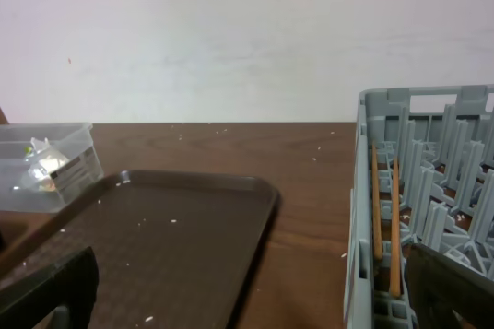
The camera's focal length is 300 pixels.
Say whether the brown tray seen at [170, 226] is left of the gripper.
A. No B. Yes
B
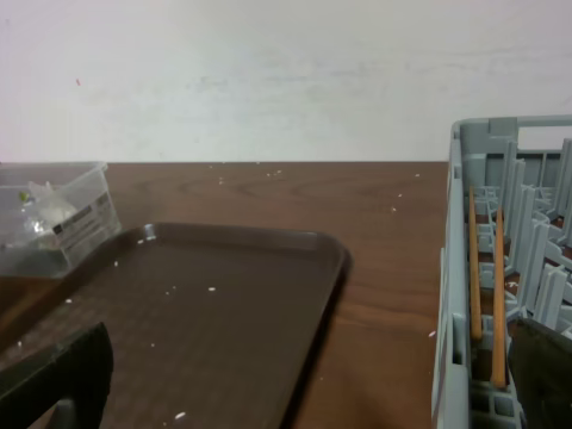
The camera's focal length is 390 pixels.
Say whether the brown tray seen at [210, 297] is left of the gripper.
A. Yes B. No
A
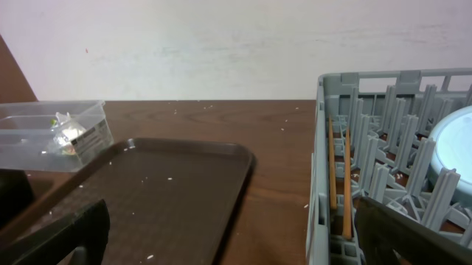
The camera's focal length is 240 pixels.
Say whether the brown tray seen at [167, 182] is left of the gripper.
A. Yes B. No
A
